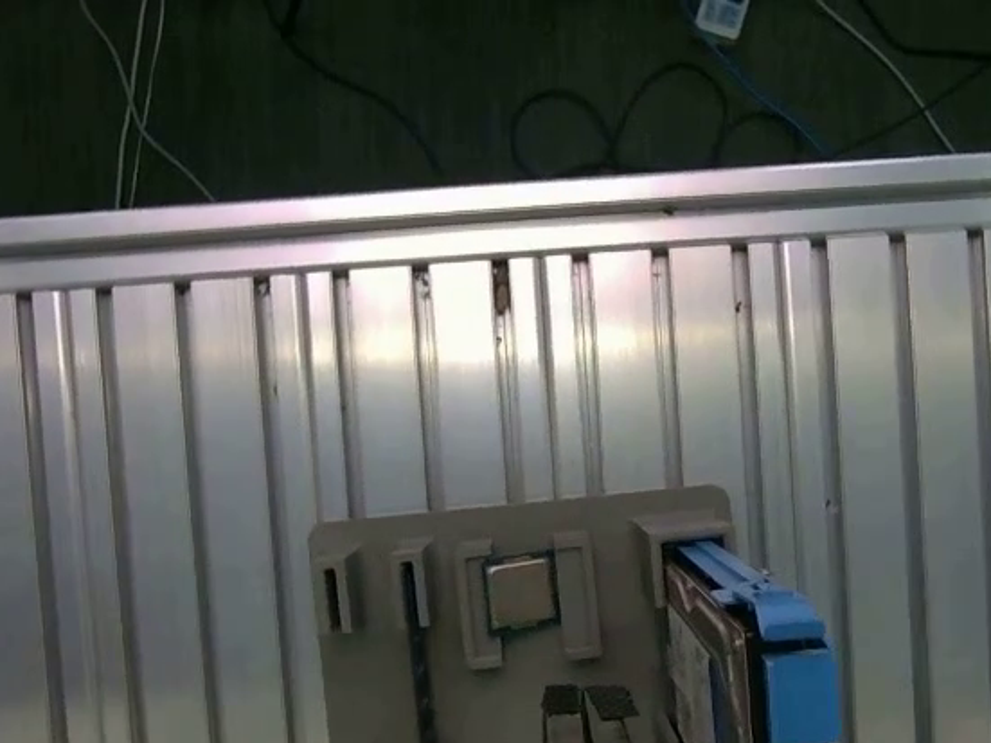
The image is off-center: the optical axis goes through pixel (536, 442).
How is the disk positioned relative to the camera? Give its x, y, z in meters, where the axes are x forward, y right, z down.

(0.249, 0.059, 0.080)

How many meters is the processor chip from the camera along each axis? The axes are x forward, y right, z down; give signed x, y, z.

(0.339, -0.009, 0.071)

